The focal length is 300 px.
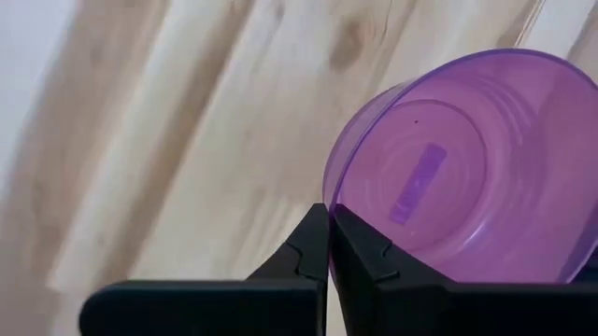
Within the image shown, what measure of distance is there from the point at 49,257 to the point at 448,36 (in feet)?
0.994

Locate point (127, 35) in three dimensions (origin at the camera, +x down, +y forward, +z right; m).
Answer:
(-0.080, 0.177, -0.102)

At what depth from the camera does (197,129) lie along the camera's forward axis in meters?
0.192

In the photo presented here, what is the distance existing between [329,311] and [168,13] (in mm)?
230

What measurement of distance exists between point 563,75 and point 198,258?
0.707ft

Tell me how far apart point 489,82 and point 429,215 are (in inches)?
2.59

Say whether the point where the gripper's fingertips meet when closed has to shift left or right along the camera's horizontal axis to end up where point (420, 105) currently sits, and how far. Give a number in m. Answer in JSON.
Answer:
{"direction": "right", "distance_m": 0.044}

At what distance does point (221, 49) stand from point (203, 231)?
0.386 feet

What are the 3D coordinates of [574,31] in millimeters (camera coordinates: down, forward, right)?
(-106, 228, 208)

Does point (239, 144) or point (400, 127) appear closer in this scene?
point (400, 127)

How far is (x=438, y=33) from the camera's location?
0.209 meters

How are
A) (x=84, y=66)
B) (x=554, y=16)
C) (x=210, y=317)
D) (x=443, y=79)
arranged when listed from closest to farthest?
(x=210, y=317) < (x=443, y=79) < (x=84, y=66) < (x=554, y=16)

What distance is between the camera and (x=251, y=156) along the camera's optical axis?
0.657 feet

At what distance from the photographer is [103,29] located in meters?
0.174

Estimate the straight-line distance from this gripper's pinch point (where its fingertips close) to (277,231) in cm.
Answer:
10.8

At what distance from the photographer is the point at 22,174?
0.179 m

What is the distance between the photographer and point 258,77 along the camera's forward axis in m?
0.193

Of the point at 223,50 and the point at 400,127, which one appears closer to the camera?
the point at 400,127

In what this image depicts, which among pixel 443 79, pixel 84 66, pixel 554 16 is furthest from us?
pixel 554 16

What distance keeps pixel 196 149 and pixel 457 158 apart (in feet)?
0.495

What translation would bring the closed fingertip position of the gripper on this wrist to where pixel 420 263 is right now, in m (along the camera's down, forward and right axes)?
(0.001, -0.045, 0.016)

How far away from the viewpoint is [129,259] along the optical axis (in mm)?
197

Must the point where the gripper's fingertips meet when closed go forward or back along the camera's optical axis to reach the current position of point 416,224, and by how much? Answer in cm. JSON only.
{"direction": "forward", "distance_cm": 4.0}

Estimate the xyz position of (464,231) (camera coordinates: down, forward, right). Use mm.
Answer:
(30, 152, 83)

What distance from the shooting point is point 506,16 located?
0.216m

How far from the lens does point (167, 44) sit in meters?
0.181

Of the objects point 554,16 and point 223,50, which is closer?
point 223,50
